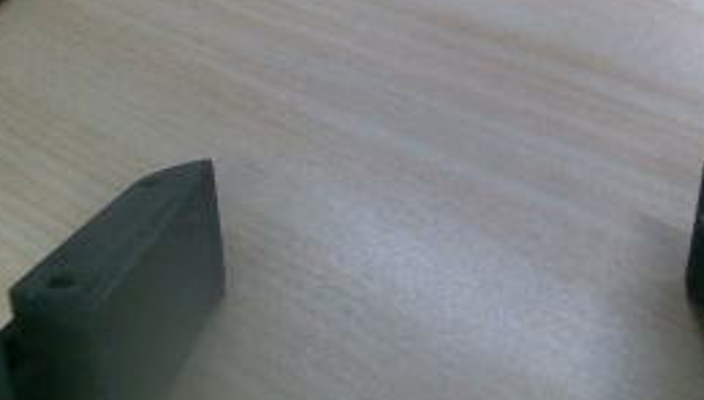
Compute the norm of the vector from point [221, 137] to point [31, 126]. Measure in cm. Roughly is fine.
5 cm
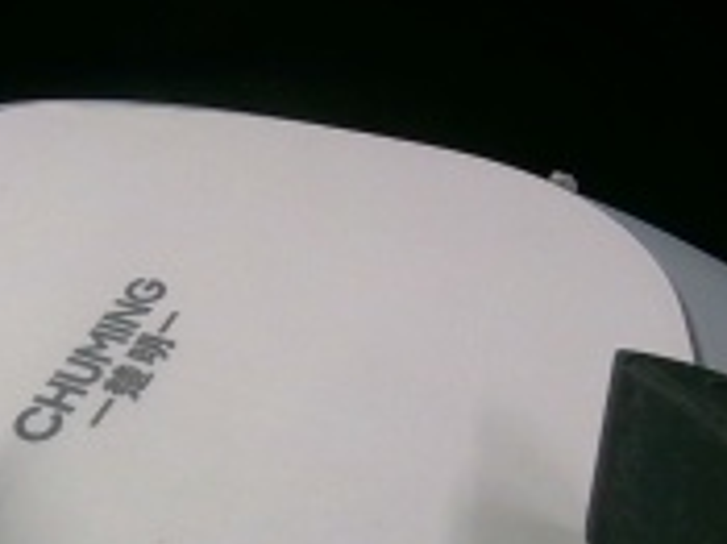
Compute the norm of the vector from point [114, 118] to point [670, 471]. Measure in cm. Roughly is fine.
15 cm
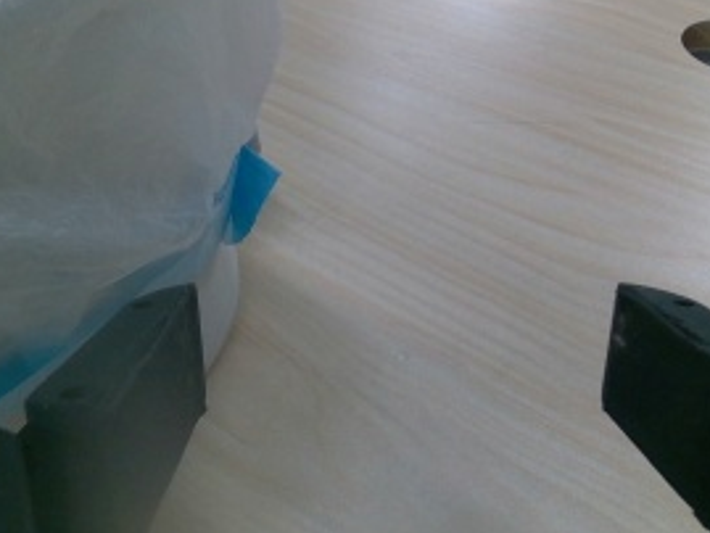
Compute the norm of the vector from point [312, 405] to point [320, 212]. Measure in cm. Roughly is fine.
8 cm
